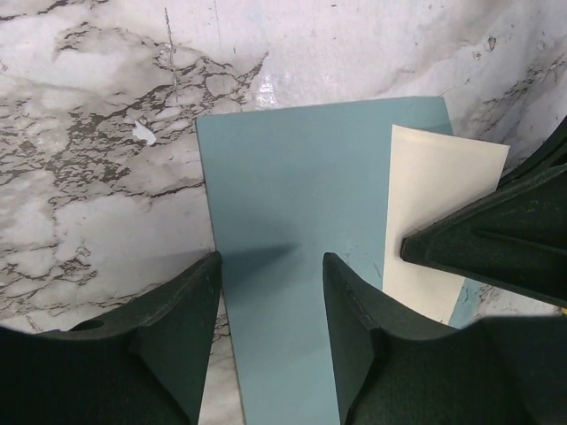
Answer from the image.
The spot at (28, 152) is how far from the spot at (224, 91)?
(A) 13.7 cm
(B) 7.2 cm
(B) 7.2 cm
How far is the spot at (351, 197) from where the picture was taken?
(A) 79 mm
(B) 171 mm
(B) 171 mm
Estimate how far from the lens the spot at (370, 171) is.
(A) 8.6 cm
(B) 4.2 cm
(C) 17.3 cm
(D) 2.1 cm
(C) 17.3 cm
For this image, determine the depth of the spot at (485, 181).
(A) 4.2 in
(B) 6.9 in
(B) 6.9 in
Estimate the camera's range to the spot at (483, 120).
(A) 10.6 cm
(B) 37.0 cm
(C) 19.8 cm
(C) 19.8 cm
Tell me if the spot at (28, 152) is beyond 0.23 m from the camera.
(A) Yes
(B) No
(B) No
